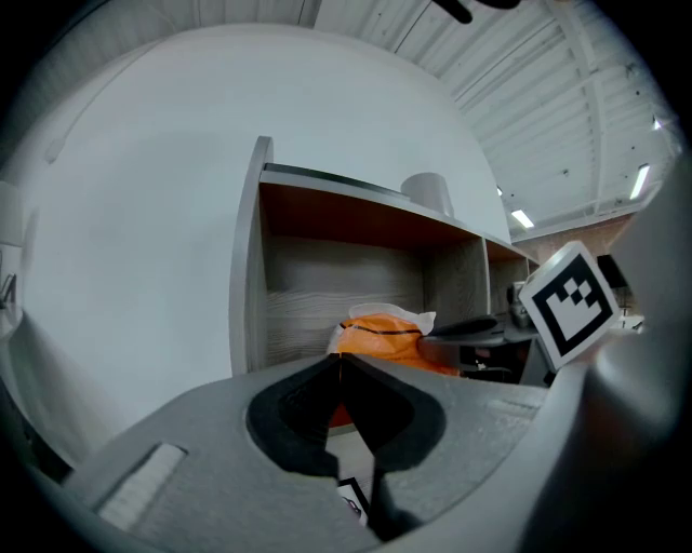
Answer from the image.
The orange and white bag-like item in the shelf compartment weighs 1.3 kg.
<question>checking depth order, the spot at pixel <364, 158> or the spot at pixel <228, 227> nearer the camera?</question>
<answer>The spot at pixel <228, 227>.</answer>
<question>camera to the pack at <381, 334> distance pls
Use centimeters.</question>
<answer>Approx. 16.7 centimetres.</answer>
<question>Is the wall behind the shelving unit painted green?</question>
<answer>No, it is white.</answer>
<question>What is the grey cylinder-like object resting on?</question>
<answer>On top of the shelving unit</answer>
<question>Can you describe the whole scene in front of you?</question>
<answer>A grey wood-grain shelving unit stands against a white wall, with an orange and white bag-like item in its open compartment and a pale cylindrical object on top. Black gripper fingers are in the foreground, and a black-and-white square marker is at the right. The ceiling is white and ribbed, with bright lights in the distance.</answer>
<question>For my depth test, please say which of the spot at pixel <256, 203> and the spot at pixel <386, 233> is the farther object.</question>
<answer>The spot at pixel <386, 233>.</answer>
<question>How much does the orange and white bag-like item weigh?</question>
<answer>1.3 kg</answer>
